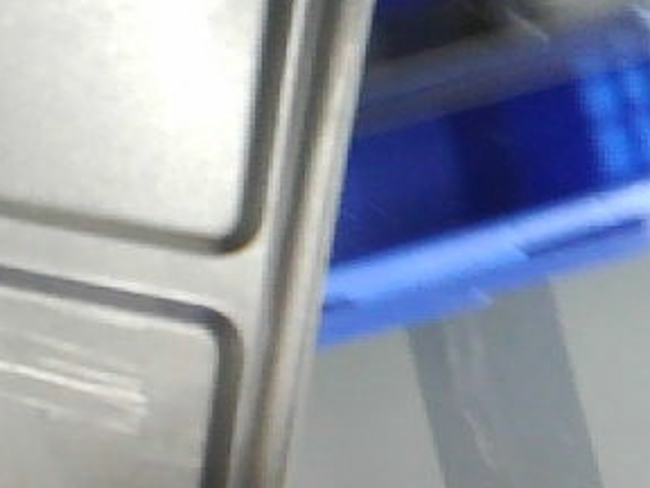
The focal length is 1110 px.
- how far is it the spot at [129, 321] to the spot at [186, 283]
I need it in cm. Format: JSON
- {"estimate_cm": 0.7}
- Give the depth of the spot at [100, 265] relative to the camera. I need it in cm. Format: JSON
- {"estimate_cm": 11.4}
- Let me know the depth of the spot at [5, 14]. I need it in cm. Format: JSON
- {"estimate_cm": 10.7}
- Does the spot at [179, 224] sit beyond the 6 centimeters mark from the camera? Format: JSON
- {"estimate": true}
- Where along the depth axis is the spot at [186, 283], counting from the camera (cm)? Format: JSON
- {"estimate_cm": 11.4}
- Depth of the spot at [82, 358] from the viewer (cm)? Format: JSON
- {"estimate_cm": 11.5}
